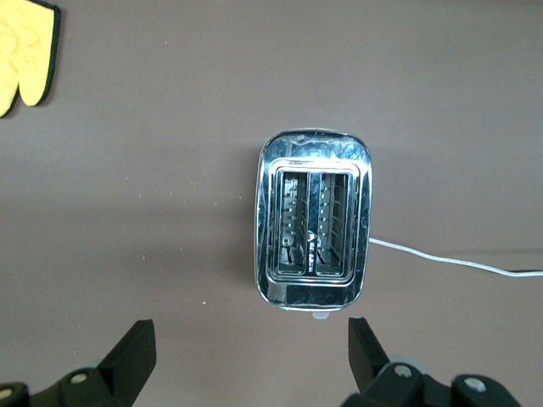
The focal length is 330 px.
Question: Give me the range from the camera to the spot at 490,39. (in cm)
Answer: Around 58.1 cm

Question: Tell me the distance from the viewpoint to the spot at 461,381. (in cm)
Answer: Around 9.6 cm

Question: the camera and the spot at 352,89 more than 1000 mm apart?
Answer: No

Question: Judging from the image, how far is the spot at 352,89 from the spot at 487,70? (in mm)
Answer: Around 245 mm

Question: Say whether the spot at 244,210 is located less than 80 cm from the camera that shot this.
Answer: Yes

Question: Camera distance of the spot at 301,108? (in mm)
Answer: Around 598 mm

